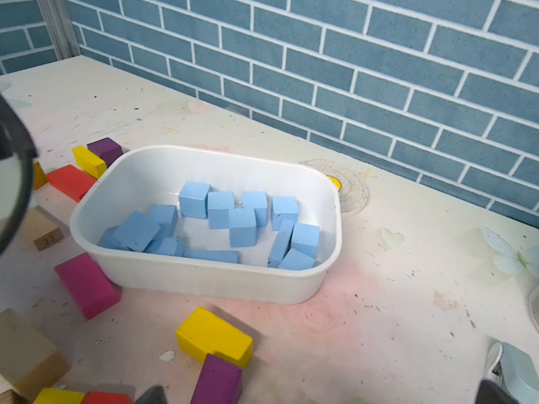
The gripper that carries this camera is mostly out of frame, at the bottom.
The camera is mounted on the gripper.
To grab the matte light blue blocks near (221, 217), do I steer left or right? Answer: Left, judging by the image.
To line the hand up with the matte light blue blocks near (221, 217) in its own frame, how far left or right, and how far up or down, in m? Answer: Move 0.114 meters left and 0.077 meters down.
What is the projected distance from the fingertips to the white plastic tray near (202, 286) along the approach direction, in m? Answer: Estimated 0.178 meters.
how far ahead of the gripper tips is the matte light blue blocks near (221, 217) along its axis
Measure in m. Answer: The matte light blue blocks near (221, 217): 0.272 meters.
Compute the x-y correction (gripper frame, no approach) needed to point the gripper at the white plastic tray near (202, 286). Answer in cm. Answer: Go 11.0 centimeters left and 10.1 centimeters down.
